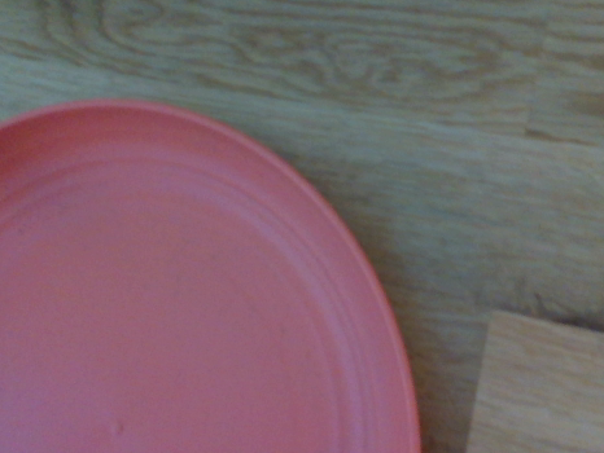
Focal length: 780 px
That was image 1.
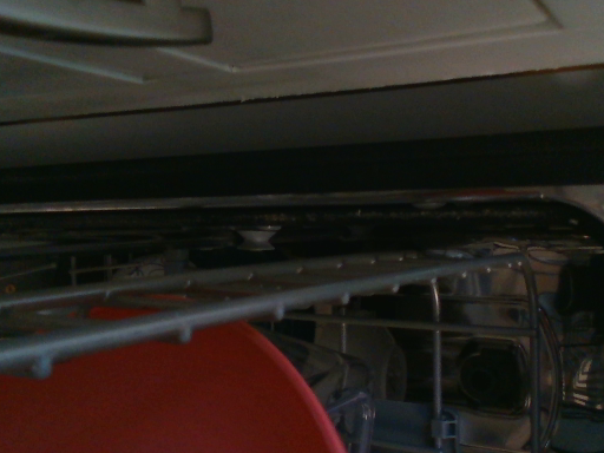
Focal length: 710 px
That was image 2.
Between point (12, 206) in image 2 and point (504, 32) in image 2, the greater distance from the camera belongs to point (12, 206) in image 2.
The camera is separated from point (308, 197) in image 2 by 38.3 cm.
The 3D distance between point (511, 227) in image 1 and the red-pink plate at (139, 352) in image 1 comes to 12.0 cm.
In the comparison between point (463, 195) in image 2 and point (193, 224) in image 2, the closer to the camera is point (463, 195) in image 2.
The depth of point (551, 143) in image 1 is 22.5 cm.
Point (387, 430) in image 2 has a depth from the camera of 43.2 cm.
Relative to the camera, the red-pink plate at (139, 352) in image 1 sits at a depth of 24.8 cm.
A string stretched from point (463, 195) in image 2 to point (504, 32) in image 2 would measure 11.7 cm.
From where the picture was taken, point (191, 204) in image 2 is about 42.9 cm away.
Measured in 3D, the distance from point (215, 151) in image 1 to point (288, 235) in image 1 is 3.3 cm.
